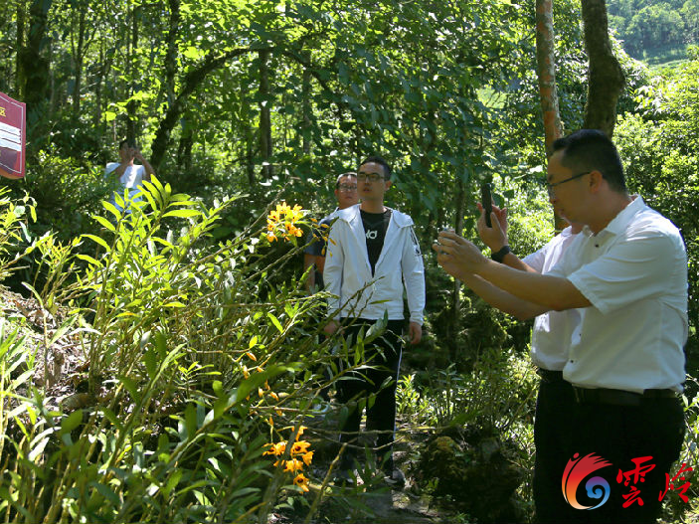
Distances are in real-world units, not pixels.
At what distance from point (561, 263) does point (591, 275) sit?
0.58 metres

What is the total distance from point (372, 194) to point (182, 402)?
2003 mm

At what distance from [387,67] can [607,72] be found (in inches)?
98.2

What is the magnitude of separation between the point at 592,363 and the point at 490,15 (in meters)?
6.76

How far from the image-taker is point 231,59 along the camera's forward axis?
29.0ft

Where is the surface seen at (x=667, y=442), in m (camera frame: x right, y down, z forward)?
(1.04, 0.59, 2.39)

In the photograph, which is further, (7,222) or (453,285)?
(453,285)

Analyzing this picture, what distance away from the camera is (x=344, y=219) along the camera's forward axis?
14.8 feet

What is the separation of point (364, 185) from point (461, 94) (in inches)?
137

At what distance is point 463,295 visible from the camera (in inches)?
342

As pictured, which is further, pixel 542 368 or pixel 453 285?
pixel 453 285

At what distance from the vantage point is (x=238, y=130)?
1170 centimetres

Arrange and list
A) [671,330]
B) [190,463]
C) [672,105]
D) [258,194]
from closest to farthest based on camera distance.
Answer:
[671,330] < [190,463] < [258,194] < [672,105]

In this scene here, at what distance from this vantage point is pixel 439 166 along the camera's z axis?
7.65 meters

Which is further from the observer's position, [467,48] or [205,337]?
[467,48]

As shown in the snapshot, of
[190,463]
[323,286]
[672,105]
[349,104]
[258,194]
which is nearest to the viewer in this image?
[190,463]

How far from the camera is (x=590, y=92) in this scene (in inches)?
192

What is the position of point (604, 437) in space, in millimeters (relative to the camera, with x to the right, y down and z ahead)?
(844, 584, 2424)

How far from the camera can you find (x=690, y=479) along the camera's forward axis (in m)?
4.02

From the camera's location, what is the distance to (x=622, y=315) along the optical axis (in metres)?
2.43

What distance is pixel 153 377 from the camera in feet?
5.53

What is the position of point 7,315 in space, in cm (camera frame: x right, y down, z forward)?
(-169, 27, 355)

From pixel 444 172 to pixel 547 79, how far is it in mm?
3110
